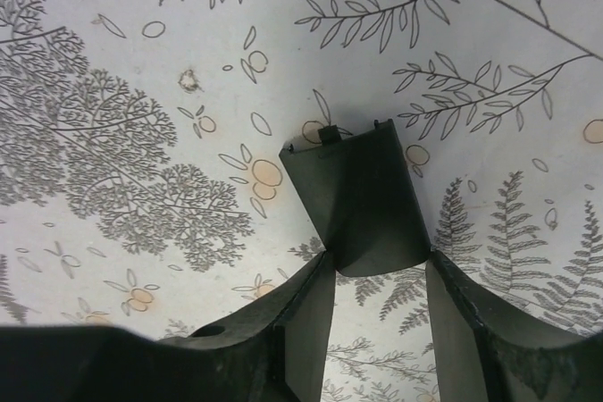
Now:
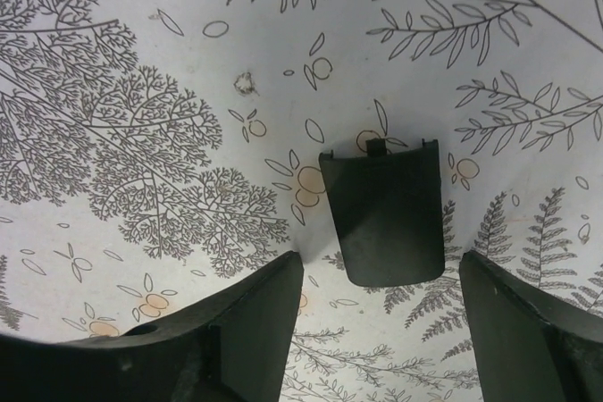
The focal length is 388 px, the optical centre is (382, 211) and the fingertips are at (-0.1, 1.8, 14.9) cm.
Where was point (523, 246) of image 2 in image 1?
[488, 234]
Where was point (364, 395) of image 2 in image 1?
[351, 389]
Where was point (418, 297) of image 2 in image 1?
[389, 289]
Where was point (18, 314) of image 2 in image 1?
[23, 309]
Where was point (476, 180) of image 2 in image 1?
[428, 166]
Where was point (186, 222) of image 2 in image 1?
[156, 219]
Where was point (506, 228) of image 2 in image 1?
[467, 215]
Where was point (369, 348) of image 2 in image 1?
[348, 341]
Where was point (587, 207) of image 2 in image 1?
[550, 191]
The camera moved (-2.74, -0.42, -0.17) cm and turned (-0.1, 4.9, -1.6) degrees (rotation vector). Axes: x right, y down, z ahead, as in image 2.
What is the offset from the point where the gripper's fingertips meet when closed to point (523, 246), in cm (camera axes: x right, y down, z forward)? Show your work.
Match in image 1: (488, 234)
Lens distortion: small
Corrected for the turn = (488, 234) rotated by (0.1, -4.9, 1.6) degrees = (452, 235)
Shift in x = 452 - 523 = -71 px
Pixels from centre = 452 - 382 = 70 px
Depth = (focal length * move right - pixels from centre * move ahead) / shift = (388 * (-2.74) - 70 * (-0.17)) / (-71) = (-1063.12 - (-11.9)) / (-71) = -1051.22 / (-71) = 14.8 cm
Right of the camera = (x - centre x) * depth / focal length = (523 - 382) * 14.8 / 388 = 5.4 cm
Down from the camera = (y - centre y) * depth / focal length = (246 - 211) * 14.8 / 388 = 1.3 cm
From the fingertips = (right, down, depth) - fingertips = (5.4, 1.3, 14.8) - (-0.1, 1.8, 14.9) = (5.5, -0.5, -0.1) cm
Between the fingers? no
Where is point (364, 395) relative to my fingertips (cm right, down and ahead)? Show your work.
Match in image 1: (351, 389)
Lens distortion: small
Corrected for the turn = (351, 389) rotated by (0.1, -4.9, 1.6) degrees = (312, 389)
Shift in x = 312 - 364 = -52 px
Pixels from centre = 312 - 382 = -70 px
Depth = (focal length * move right - pixels from centre * move ahead) / shift = (388 * (-2.74) - (-70) * (-0.17)) / (-52) = (-1063.12 - 11.9) / (-52) = -1075.02 / (-52) = 20.7 cm
Right of the camera = (x - centre x) * depth / focal length = (364 - 382) * 20.7 / 388 = -1.0 cm
Down from the camera = (y - centre y) * depth / focal length = (395 - 211) * 20.7 / 388 = 9.8 cm
From the fingertips = (right, down, depth) - fingertips = (-1.0, 9.8, 20.7) - (-0.1, 1.8, 14.9) = (-0.9, 8.0, 5.8) cm
Between the fingers? no
